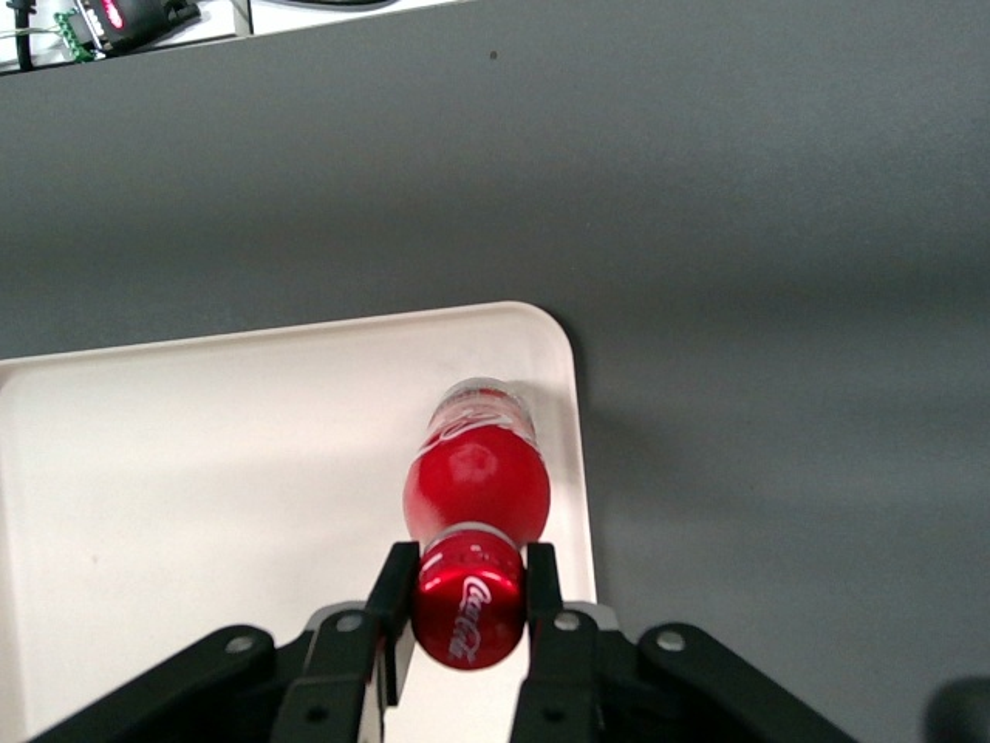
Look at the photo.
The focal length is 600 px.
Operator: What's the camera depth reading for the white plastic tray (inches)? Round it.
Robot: 14 in
